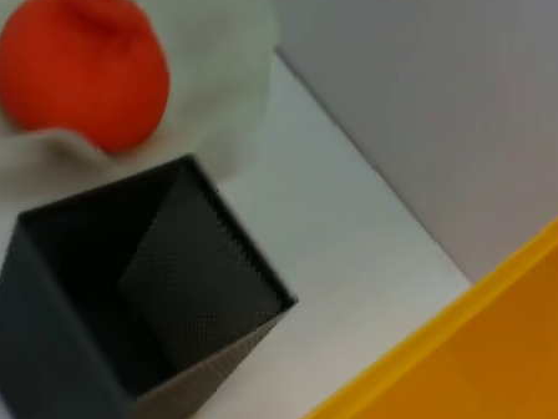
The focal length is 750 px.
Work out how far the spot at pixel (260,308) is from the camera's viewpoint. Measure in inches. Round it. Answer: Its depth is about 11 in.
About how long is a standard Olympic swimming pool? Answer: An Olympic swimming pool is 50 metres long.
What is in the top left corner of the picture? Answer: A rounded red object on pale material
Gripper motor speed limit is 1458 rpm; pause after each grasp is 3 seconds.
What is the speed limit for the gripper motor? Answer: 1458 rpm
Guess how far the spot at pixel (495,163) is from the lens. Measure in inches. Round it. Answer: Around 17 in.
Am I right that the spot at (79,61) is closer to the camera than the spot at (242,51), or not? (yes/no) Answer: yes
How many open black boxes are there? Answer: There is one open black box.
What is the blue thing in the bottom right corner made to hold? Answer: The thing in the bottom right corner is yellow-orange, not blue, and what it is meant to hold can't be seen.
